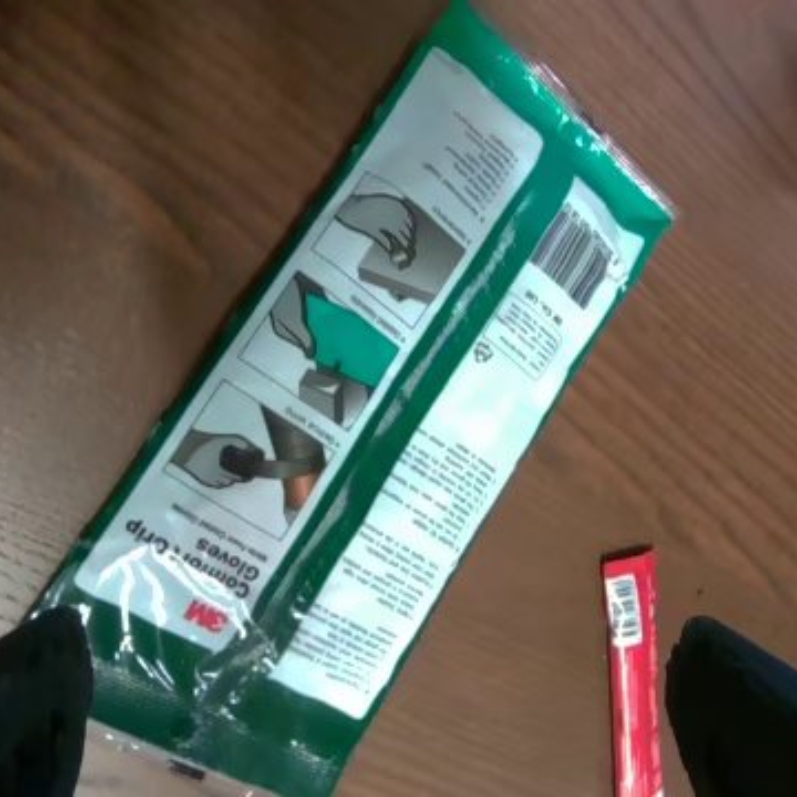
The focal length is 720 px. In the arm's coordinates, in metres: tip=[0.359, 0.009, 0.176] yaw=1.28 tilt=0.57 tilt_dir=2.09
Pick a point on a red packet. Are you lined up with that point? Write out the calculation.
Red packet: pixel (627, 572)
Spot straight below the gripper: (183, 468)
Error right in the picture: about 0.205 m
Error up in the picture: about -0.062 m
Picture right, in the arm's axes = (cos(yaw), sin(yaw)) = (cos(1.28), sin(1.28)) = (0.287, 0.958)
Picture up, in the arm's axes = (-sin(yaw), cos(yaw)) = (-0.958, 0.287)
Move = error right * picture right + error up * picture up = 0.205 * (0.287, 0.958) + (-0.062) * (-0.958, 0.287) = (0.118, 0.179) m
New position = tip + move = (0.359, 0.009) + (0.118, 0.179) = (0.477, 0.188) m
Distance to move = sqrt(0.118^2 + 0.179^2) = 0.214 m
Lined up (within 0.02 m)? 0.214 >= 0.02, so no
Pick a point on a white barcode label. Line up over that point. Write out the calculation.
White barcode label: pixel (627, 627)
Spot straight below the gripper: (183, 468)
Error right in the picture: about 0.206 m
Error up in the picture: about -0.089 m
Picture right, in the arm's axes = (cos(yaw), sin(yaw)) = (cos(1.28), sin(1.28)) = (0.287, 0.958)
Picture up, in the arm's axes = (-sin(yaw), cos(yaw)) = (-0.958, 0.287)
Move = error right * picture right + error up * picture up = 0.206 * (0.287, 0.958) + (-0.089) * (-0.958, 0.287) = (0.144, 0.172) m
New position = tip + move = (0.359, 0.009) + (0.144, 0.172) = (0.503, 0.181) m
Distance to move = sqrt(0.144^2 + 0.172^2) = 0.224 m
Lined up to begin with (within 0.02 m)? 0.224 >= 0.02, so no
